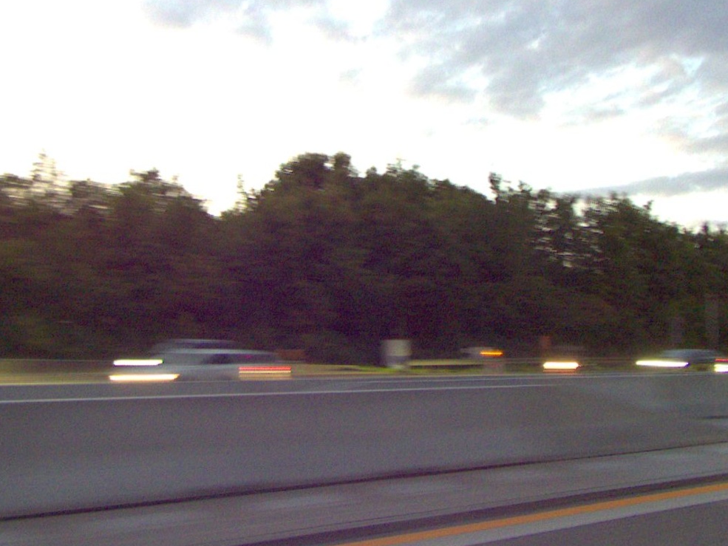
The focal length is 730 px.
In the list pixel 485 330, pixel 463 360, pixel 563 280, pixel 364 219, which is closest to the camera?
pixel 463 360

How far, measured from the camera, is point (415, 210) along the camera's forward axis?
46.7 metres

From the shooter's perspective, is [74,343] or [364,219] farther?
[364,219]

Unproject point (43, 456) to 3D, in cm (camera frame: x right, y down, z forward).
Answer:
(-244, 133, 521)

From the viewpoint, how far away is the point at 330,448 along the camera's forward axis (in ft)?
22.3

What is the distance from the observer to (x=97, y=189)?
148 ft

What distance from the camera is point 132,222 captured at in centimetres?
3752

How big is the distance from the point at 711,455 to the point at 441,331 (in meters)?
39.0

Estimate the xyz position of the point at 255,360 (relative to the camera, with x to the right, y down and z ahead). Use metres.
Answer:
(-3.61, 2.79, 23.65)

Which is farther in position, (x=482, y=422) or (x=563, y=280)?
(x=563, y=280)

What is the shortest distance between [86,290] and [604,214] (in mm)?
41087

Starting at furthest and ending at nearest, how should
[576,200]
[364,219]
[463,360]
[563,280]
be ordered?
[576,200] > [563,280] > [364,219] > [463,360]

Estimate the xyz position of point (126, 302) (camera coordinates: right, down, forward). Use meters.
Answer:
(-12.42, 1.43, 36.74)

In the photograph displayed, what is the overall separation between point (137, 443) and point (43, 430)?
2.51 ft

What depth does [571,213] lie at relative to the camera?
6395 cm

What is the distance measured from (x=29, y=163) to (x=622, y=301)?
43.6m

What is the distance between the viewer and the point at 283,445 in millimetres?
6513

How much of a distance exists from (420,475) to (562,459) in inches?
83.4

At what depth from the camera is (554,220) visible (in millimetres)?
60130

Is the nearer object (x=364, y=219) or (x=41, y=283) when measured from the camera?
(x=41, y=283)

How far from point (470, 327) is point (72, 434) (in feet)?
154

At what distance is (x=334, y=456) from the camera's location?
22.1 ft

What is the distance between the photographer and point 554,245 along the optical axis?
61025mm
